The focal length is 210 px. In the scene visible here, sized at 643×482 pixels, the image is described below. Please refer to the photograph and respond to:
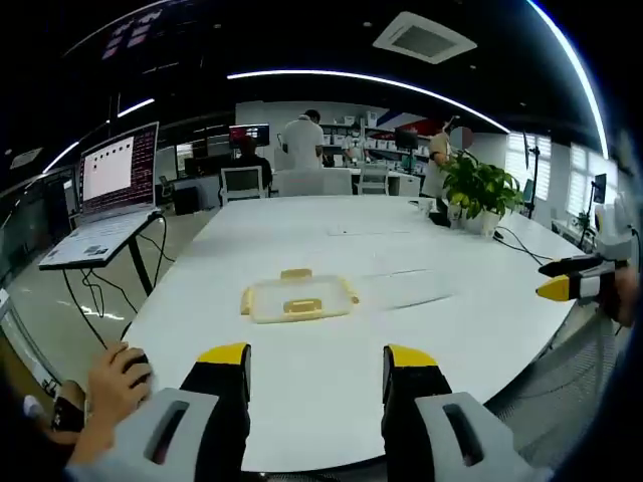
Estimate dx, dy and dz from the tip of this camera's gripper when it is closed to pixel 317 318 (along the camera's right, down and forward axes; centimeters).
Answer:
(0.2, 6.2, 20.6)

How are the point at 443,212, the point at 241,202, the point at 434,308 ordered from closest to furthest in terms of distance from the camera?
the point at 434,308 → the point at 443,212 → the point at 241,202

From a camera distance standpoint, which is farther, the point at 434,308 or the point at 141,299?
the point at 141,299

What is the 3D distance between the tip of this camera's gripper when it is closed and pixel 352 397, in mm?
152

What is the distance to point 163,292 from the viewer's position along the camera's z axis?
0.364 meters

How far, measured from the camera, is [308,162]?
8.186 ft

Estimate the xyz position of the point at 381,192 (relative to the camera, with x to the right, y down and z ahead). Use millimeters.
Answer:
(995, -897, 3184)

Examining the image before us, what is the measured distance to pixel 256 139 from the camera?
2902 mm

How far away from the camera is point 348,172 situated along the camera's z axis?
1.249m

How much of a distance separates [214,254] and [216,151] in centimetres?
523.5

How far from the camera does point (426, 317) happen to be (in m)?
0.319

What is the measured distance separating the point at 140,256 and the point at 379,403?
2.584 feet

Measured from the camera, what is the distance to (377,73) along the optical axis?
3.043 m

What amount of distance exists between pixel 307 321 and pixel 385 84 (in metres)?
5.824

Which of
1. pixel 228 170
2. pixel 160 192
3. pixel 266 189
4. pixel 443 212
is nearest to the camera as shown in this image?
pixel 443 212

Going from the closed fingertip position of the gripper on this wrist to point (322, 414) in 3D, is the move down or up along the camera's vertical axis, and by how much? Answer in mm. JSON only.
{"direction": "down", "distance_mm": 132}

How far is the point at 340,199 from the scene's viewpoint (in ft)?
3.742

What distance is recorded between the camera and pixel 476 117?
13.447 feet

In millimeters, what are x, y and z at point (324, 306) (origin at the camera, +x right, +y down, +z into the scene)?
(9, 97, 349)

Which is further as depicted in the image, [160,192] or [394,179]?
[160,192]

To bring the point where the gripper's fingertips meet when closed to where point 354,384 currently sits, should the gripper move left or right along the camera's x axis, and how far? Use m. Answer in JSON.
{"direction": "right", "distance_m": 0.046}

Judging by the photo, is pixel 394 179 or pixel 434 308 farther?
pixel 394 179

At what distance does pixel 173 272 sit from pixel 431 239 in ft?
2.515

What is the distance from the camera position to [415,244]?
23.46 inches

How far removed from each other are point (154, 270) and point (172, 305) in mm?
2215

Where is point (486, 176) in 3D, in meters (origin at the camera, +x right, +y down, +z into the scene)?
(0.641, -0.277, 0.584)

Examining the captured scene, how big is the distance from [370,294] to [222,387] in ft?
1.144
